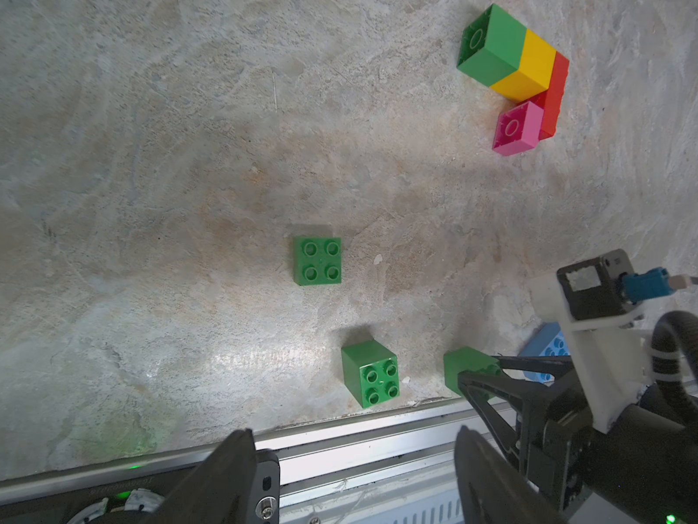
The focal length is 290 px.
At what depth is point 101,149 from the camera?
174mm

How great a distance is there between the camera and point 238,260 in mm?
205

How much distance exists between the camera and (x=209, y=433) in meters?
0.207

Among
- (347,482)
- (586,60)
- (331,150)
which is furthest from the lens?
(586,60)

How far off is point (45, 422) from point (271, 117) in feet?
0.734

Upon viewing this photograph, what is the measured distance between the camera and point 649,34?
1.143 ft

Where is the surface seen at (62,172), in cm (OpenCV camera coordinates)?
(-16.0, -4.7, 16.9)

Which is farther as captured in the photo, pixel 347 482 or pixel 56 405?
pixel 347 482

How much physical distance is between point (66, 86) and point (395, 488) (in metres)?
0.366

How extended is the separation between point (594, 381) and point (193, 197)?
267mm

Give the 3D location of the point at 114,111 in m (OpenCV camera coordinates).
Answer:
(-0.135, -0.081, 0.175)

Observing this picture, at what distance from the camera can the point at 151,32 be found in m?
0.179

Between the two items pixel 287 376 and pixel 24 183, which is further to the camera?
pixel 287 376

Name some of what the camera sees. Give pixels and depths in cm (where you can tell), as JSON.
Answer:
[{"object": "studs-up green brick", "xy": [317, 260], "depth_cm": 20.7}, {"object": "tipped green brick", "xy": [371, 378], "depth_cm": 20.9}, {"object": "blue brick", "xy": [547, 349]}]

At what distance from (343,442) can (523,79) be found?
33.1cm

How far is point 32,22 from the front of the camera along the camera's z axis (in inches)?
6.34

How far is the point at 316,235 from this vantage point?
22.4cm

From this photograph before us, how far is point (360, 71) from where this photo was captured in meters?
0.226
